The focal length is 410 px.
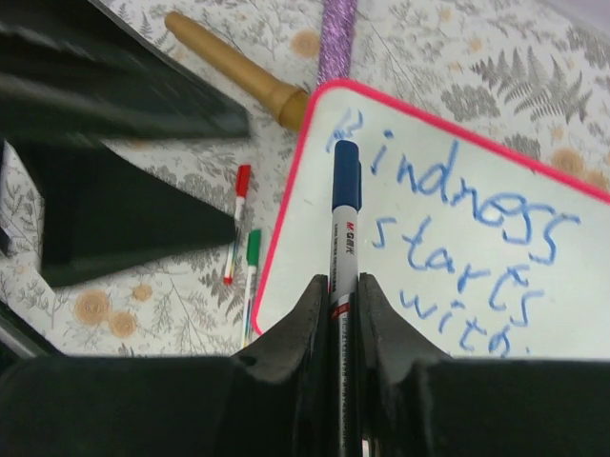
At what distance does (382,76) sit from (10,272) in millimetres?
493

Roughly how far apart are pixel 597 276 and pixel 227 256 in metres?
0.36

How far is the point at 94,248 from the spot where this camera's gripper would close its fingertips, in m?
0.10

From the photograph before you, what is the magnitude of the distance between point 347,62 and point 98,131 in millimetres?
426

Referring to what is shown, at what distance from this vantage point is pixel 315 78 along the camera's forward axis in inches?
20.54

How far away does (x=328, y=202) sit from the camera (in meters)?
0.32

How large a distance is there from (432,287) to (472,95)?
300 mm

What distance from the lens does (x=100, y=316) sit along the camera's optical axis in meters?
0.47

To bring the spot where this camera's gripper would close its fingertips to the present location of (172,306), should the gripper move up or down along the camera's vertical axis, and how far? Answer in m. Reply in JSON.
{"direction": "down", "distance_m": 0.066}

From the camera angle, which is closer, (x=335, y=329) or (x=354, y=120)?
(x=335, y=329)

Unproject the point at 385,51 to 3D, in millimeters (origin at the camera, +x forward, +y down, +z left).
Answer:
(523, -227, -104)

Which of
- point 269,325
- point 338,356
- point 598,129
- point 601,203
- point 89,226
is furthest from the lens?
point 598,129

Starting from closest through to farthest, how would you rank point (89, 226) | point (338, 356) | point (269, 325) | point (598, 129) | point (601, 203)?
point (338, 356) → point (89, 226) → point (601, 203) → point (269, 325) → point (598, 129)

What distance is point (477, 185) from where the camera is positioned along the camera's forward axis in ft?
0.87

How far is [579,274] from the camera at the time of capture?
0.27 m

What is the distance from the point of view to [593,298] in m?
0.27

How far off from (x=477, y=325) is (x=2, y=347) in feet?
1.61

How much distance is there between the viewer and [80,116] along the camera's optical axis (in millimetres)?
112

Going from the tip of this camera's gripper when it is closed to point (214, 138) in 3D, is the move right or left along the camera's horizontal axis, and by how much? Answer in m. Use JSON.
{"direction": "left", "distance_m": 0.041}

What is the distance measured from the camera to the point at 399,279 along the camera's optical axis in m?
0.33

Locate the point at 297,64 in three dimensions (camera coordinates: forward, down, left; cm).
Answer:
(52.9, -20.9, 0.8)

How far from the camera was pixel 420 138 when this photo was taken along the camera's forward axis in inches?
10.53

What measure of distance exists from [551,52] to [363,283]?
0.54 m

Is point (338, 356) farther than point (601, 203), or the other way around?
point (601, 203)

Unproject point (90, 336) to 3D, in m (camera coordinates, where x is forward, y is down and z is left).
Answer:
(0.471, 0.118, 0.233)

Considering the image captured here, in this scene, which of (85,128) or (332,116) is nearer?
(85,128)

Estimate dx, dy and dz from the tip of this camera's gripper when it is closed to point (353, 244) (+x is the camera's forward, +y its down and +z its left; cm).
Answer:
(0.3, -1.4, -0.4)
